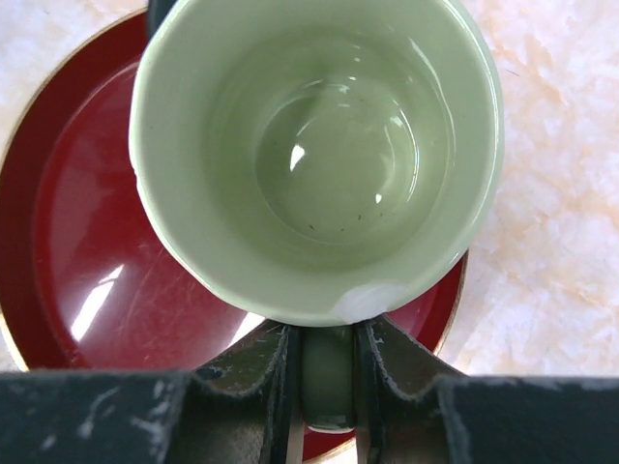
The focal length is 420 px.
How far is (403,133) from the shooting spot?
130 mm

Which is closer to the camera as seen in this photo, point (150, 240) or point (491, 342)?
point (491, 342)

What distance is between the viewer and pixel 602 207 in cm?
25.3

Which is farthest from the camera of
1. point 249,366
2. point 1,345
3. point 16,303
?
point 1,345

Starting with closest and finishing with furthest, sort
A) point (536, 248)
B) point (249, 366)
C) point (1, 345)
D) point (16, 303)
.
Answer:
point (249, 366) → point (536, 248) → point (16, 303) → point (1, 345)

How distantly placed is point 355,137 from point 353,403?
3.22 inches

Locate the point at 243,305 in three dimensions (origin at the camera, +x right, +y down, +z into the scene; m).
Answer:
(-0.016, 0.018, 0.105)

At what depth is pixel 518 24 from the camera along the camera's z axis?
268 mm

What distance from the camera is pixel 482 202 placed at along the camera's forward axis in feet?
0.31

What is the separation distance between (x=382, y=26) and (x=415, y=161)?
0.134ft

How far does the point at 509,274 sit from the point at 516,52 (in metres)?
0.15

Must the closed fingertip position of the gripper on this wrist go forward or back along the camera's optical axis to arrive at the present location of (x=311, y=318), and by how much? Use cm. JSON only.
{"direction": "back", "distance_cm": 4.5}

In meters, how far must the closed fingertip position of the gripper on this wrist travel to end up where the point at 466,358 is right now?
0.16

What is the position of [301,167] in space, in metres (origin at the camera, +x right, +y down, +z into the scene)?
(-0.003, -0.022, 0.141)

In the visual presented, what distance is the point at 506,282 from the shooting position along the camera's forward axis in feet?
0.85

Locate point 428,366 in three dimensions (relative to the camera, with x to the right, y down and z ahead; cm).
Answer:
(2.2, 2.5, 7.5)

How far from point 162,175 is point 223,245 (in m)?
0.02

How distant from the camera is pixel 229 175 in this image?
0.13m

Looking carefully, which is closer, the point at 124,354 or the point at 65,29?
the point at 124,354

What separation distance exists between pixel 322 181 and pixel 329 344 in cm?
5.6

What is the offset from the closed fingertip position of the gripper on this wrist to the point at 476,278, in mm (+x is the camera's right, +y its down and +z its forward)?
(100, 9, 113)

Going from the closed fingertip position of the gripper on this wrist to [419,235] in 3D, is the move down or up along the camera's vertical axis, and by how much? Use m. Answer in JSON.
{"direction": "up", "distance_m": 0.021}

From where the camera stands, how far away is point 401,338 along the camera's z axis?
9.2cm

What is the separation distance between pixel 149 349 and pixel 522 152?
0.28 metres

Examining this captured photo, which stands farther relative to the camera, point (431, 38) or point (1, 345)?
point (1, 345)

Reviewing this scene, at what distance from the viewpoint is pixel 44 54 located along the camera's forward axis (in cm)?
31.5

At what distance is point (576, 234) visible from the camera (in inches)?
10.01
